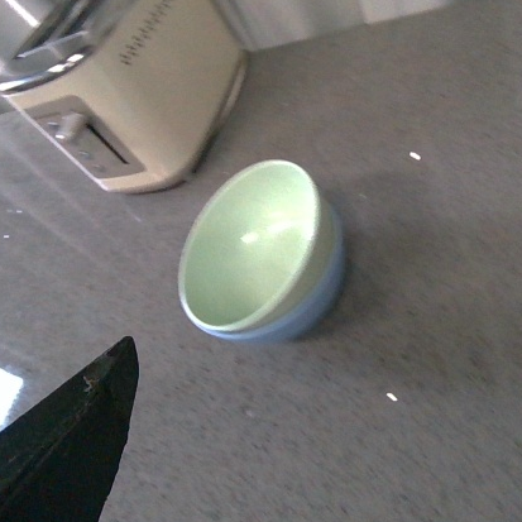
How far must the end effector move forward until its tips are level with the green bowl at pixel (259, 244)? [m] about 0.296 meters
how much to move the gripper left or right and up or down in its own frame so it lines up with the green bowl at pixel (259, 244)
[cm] 3.7 centimeters left and 15.1 centimeters down
